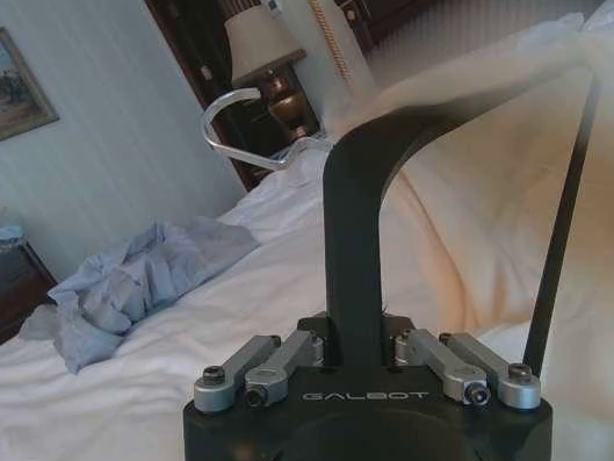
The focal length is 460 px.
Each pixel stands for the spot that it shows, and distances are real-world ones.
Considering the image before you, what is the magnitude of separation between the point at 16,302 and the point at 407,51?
2.318 m

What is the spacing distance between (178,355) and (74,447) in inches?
5.47

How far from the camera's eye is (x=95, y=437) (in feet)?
1.561

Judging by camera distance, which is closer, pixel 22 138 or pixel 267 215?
pixel 267 215

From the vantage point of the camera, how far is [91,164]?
312.9 cm

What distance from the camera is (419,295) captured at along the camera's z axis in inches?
17.82

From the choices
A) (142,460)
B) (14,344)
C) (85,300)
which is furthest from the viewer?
(14,344)

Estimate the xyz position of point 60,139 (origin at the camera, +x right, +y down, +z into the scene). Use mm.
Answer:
(-1601, -592, 3028)

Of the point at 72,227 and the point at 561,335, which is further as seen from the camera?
the point at 72,227

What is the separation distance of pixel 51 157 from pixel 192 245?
256.4cm

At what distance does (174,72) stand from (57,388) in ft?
10.531

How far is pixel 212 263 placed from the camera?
2.836 ft

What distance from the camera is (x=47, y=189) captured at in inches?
116.80

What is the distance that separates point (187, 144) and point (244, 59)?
4.400ft

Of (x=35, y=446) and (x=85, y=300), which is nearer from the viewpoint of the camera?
(x=35, y=446)

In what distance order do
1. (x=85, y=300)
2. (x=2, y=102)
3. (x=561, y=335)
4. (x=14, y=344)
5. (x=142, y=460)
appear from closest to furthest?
(x=561, y=335)
(x=142, y=460)
(x=85, y=300)
(x=14, y=344)
(x=2, y=102)

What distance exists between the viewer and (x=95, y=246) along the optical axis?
311.5 cm

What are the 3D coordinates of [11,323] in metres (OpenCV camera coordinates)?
(-1.512, 0.475, 2.402)

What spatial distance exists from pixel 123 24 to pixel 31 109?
0.902 m

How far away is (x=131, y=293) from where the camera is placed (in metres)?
0.774

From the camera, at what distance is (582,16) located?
1.499 m

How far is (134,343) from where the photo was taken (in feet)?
2.332

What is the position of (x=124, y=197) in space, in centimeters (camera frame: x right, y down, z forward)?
(-126.9, -22.8, 324.4)
